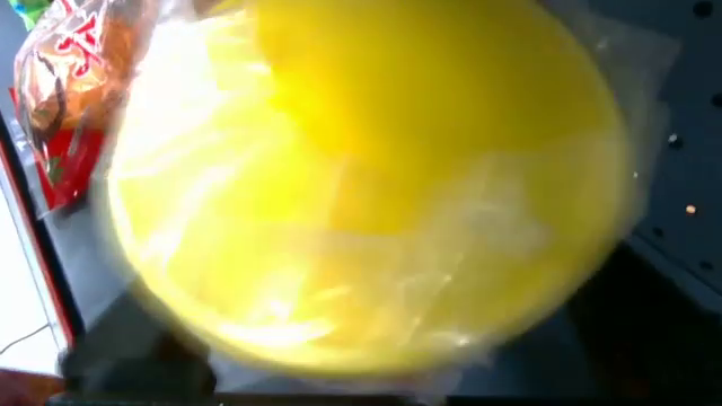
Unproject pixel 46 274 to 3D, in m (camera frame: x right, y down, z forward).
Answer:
(-0.219, 0.049, 0.262)

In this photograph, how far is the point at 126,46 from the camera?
25.7 cm

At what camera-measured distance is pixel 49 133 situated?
0.273m

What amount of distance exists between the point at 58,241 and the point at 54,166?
5.8cm

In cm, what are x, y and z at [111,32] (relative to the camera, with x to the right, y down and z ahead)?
(-16.6, -11.6, 24.8)

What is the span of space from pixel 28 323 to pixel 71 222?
0.072 m

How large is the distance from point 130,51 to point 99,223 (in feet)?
0.420

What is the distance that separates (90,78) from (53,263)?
0.442 feet

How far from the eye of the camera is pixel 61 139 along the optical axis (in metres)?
0.278

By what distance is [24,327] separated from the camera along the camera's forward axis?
0.827 ft

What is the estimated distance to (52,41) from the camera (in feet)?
0.866

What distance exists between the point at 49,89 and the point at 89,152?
0.165 feet

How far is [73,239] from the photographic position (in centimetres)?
27.3

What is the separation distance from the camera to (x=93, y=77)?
0.864 ft

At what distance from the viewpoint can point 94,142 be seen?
0.291 m

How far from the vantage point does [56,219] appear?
0.930 feet

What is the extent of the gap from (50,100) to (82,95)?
0.068 ft

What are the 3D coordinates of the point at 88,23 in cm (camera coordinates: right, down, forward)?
(-18.3, -12.4, 25.2)
